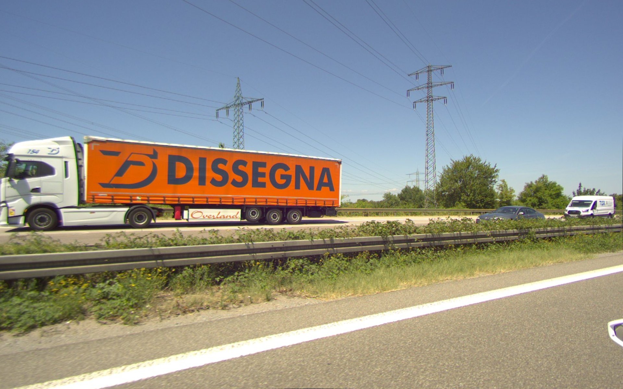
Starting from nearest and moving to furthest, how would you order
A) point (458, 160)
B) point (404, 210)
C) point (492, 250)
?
point (492, 250) < point (404, 210) < point (458, 160)

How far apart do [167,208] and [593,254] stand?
654 inches

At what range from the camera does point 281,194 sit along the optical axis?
18833mm

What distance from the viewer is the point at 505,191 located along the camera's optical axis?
48.4 meters

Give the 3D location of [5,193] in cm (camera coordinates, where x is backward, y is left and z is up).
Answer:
(-2200, 2122, 26)

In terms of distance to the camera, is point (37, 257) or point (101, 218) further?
point (101, 218)

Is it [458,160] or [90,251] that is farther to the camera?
[458,160]

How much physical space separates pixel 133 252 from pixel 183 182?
12166 mm

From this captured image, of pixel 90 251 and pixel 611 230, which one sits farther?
pixel 611 230

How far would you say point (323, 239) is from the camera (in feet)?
20.9

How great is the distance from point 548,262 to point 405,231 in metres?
3.59

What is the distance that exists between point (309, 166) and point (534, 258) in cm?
1343

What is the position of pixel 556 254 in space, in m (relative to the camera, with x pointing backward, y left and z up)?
(-8.87, -6.73, -1.54)

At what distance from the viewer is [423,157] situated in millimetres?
74145

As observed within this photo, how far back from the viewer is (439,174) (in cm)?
4732

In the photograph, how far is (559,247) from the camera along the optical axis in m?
9.62

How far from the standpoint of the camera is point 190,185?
16.3 metres

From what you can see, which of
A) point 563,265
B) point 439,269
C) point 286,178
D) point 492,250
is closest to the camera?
point 439,269

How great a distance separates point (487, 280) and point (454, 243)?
2.82 metres

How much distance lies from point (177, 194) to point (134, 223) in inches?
101

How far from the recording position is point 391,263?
22.7ft

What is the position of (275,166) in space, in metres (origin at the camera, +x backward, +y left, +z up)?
(-18.59, 2.25, 1.68)

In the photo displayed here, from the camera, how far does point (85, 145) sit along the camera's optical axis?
562 inches
